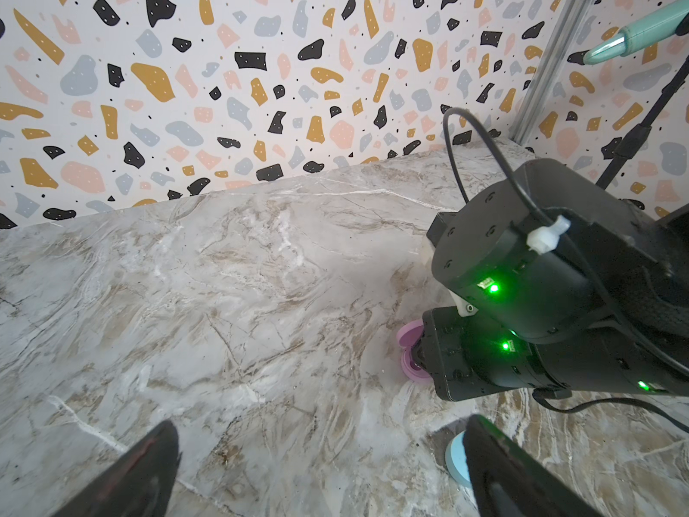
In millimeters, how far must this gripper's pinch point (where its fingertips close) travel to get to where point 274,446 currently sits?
226

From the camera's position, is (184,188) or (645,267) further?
(184,188)

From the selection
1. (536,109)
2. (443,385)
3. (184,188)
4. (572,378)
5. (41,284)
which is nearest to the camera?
(572,378)

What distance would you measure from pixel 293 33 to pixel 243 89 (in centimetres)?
12.0

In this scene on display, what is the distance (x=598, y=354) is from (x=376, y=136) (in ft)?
2.014

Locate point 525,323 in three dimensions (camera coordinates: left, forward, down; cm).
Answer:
(-8.2, 13.9, 2.8)

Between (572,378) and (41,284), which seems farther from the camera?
(41,284)

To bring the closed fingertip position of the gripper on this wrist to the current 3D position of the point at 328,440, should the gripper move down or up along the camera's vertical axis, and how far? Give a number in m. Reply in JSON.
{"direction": "down", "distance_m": 0.115}

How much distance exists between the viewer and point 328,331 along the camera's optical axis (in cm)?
36.8

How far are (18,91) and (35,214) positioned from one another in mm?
201

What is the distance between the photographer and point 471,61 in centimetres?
66.4

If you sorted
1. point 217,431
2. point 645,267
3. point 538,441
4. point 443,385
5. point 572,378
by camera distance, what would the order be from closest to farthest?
point 645,267, point 572,378, point 443,385, point 217,431, point 538,441

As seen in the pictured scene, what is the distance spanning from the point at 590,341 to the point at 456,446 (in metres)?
0.169

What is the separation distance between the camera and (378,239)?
0.497 meters

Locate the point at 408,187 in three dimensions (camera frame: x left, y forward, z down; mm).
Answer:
(-128, 617, -135)

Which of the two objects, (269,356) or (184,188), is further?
(184,188)

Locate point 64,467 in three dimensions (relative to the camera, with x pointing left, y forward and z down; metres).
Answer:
(0.267, 0.242, 0.186)

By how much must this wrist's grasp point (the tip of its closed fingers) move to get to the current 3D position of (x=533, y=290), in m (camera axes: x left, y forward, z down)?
(-0.089, 0.040, -0.042)

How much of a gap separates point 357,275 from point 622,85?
0.661 m

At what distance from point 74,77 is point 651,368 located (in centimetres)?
66.7

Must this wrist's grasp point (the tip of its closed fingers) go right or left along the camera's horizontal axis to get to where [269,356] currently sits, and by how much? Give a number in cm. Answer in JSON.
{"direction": "left", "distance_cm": 8.3}

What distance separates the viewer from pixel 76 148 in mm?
454

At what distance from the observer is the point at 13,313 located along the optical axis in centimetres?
34.9

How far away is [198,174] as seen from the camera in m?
0.564

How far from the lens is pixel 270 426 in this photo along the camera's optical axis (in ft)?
0.934

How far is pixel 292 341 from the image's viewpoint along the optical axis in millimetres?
353

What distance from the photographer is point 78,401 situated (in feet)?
0.928
